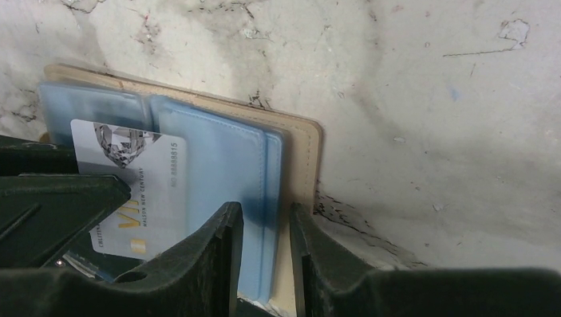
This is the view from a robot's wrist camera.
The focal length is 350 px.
Who's farther from the camera here, pixel (377,123) or pixel (458,29)? Format: JSON -> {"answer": "pixel (377,123)"}
Tell me how far it is between pixel (291,180) and pixel (376,158). Give it in millimeters. Format: JSON -> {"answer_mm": 37}
Does pixel (78,197) lie farther from the camera than pixel (376,158)? Format: JSON -> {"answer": true}
Compute the depth of pixel (372,138) in camera coordinates. Give it in millimeters. Format: JSON -> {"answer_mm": 123}
Depth estimate for pixel (291,180), please. Give it in millimeters. Format: JSON -> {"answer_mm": 144}
Distance of pixel (177,83) from the lens (millimeters)? Format: JSON -> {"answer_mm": 155}
